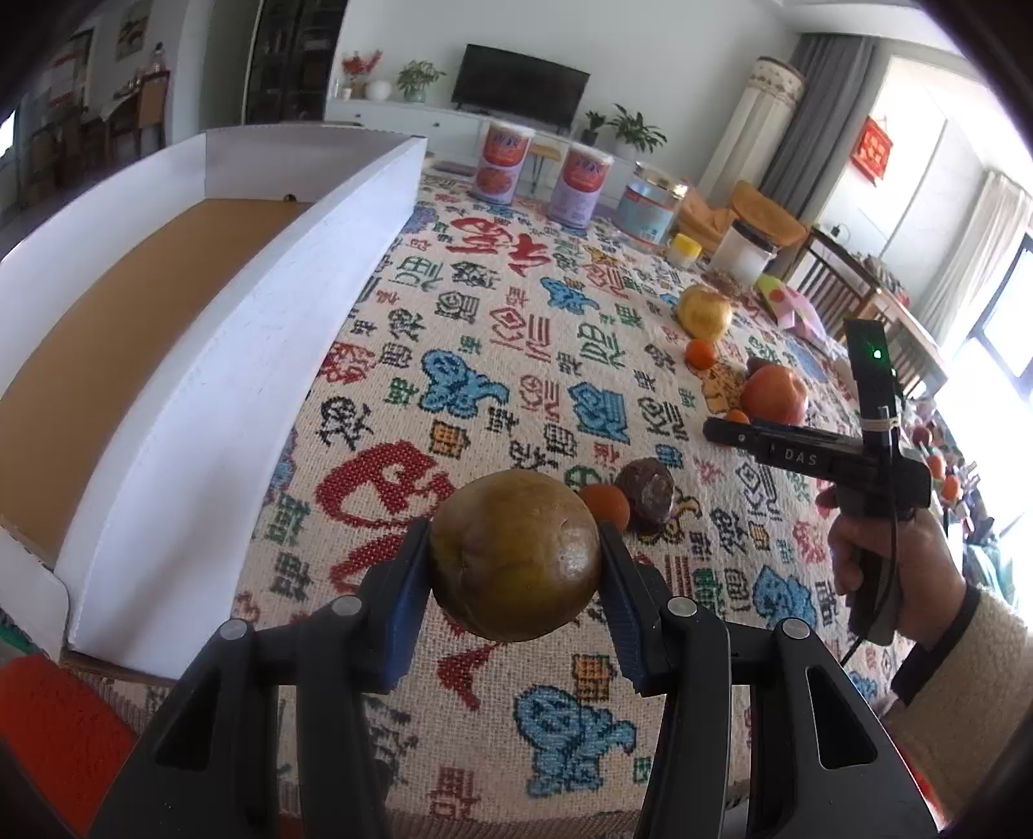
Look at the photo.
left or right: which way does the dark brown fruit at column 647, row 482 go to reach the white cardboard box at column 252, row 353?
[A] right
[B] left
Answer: [B] left
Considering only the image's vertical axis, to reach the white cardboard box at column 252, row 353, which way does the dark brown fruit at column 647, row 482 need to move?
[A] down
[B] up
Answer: [B] up
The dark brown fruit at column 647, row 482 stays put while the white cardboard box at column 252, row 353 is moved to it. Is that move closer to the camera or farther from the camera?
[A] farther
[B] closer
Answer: [A] farther
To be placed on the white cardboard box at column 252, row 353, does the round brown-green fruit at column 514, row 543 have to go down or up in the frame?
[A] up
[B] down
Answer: [A] up
